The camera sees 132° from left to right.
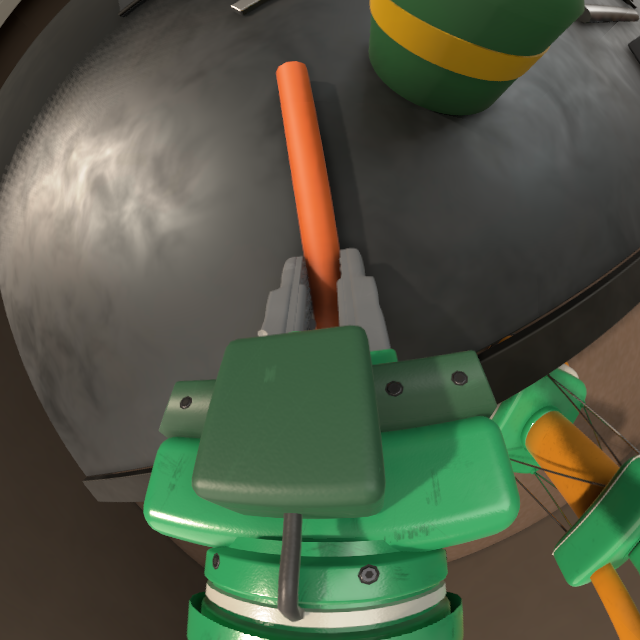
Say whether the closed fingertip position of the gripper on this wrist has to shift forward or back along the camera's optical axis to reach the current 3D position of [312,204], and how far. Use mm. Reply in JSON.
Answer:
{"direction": "back", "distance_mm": 19}

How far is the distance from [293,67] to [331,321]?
0.158 m

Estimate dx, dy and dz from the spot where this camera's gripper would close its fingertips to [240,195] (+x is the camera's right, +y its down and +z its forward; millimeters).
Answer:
(-54, -54, 5)

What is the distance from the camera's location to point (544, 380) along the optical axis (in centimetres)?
66.5

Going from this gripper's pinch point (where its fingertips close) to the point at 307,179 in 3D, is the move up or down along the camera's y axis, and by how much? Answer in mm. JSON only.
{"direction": "up", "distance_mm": 48}

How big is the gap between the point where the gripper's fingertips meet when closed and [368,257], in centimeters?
2.9

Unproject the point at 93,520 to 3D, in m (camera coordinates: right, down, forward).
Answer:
(-1.501, 1.329, 1.053)

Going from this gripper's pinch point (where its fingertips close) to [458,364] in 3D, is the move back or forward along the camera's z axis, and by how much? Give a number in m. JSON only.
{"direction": "back", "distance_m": 0.088}

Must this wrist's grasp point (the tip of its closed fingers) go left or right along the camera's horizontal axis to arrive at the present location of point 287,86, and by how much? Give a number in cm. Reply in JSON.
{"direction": "left", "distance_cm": 2.2}

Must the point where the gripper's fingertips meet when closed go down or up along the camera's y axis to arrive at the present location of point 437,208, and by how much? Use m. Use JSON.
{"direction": "up", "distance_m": 0.042}

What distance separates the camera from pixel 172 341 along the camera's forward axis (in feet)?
0.619

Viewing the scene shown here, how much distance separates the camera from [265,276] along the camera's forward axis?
171 mm

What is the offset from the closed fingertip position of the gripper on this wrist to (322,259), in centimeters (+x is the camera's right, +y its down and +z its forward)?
(-0.2, -0.5, -1.4)

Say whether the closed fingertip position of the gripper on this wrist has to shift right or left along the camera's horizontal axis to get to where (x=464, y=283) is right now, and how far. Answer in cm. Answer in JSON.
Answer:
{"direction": "right", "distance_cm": 8.8}

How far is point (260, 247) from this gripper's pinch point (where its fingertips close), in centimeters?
4.6

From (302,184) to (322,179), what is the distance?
11mm

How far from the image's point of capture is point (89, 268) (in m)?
0.185

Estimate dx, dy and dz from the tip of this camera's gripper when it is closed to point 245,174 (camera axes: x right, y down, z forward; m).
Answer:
(-0.051, -0.067, 0.002)

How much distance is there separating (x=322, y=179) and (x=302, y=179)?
0.011 meters

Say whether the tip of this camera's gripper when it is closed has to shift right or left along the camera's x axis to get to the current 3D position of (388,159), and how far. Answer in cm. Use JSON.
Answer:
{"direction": "right", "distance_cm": 3.9}
